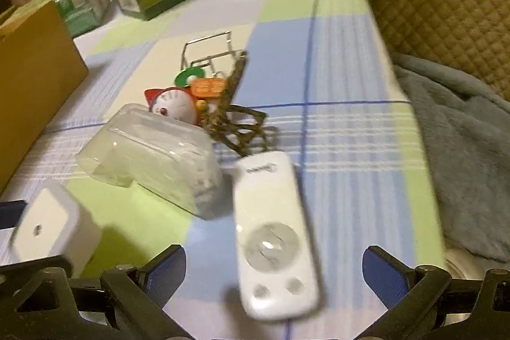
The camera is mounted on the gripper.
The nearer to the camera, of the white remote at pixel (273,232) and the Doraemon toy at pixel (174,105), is the white remote.
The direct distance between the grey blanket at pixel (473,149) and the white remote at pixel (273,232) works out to 488 millimeters.
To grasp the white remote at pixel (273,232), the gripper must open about 43 millimeters.
